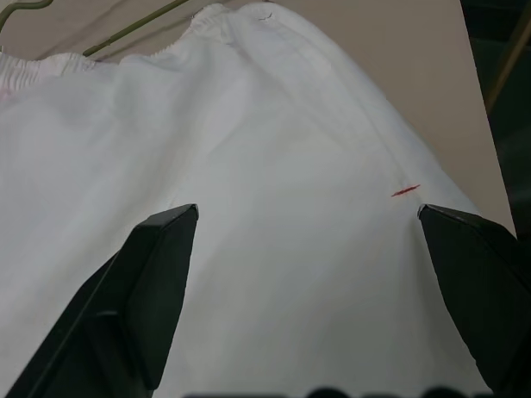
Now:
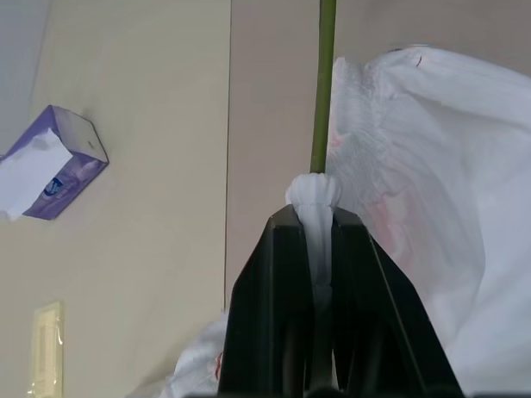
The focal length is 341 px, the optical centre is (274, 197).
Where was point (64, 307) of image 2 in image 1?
out of view
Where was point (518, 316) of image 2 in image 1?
out of view
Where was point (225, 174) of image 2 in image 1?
out of view
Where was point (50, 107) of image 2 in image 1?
out of view
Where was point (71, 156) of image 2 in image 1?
out of view
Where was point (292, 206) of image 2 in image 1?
moved
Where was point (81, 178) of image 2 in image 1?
out of view
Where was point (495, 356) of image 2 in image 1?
out of view
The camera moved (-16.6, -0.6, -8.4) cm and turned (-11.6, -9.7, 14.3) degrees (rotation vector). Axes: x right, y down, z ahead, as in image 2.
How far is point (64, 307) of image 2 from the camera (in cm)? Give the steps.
In image 1: out of view, so can't triangulate
Depth ≈ 39.4 cm
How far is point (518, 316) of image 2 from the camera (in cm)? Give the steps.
In image 1: out of view, so can't triangulate
Depth ≈ 21.7 cm
